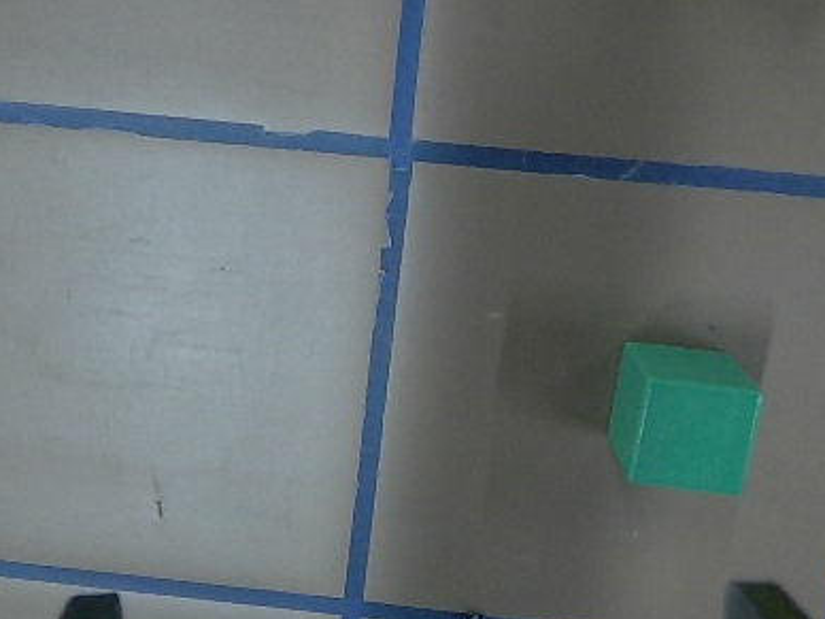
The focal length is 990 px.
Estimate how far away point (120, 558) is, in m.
0.51
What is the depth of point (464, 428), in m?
0.48
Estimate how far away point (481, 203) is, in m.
0.45
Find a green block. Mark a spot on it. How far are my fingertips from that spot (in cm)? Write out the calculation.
Where the fingertips would meet: at (416, 610), depth ≈ 16.0 cm
Green block: at (685, 407), depth ≈ 41.6 cm
Ahead = object depth − fingertip depth = 41.6 − 16.0 = 25.6 cm
Right of the fingertips ≈ 13.3 cm
Down from the fingertips ≈ 0.6 cm
Total distance = √(ahead² + right² + down²) = √(25.6² + 13.3² + 0.6²) = 28.9 cm
